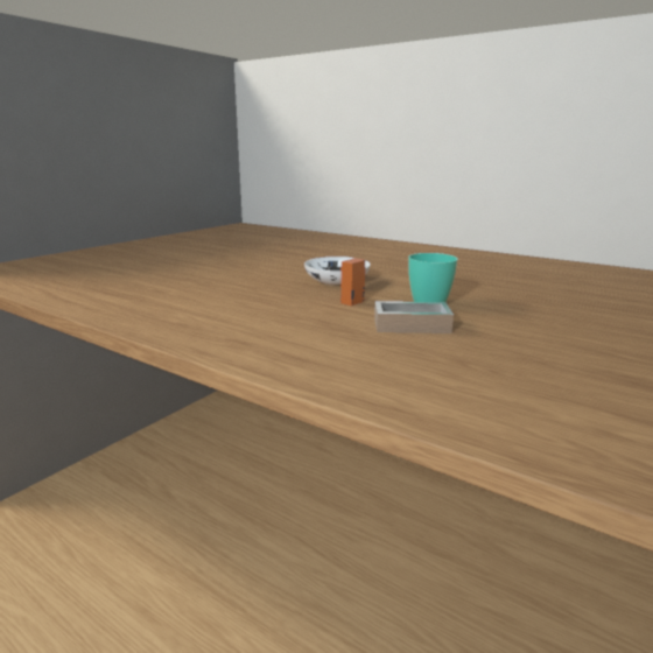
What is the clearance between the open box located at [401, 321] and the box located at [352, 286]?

7.9 cm.

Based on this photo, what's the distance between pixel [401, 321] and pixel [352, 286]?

15.6 cm.

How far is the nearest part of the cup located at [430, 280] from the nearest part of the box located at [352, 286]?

7.8 cm.

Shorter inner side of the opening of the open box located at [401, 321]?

4.9 cm.

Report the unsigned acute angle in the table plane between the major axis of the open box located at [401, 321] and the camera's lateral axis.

2 degrees.

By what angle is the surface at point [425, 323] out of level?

90 degrees.

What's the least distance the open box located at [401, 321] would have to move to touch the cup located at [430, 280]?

5.4 cm.

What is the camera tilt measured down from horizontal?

20 degrees.

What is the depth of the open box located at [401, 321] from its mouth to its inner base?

2.3 cm.

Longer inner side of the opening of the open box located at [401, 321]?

10.1 cm.

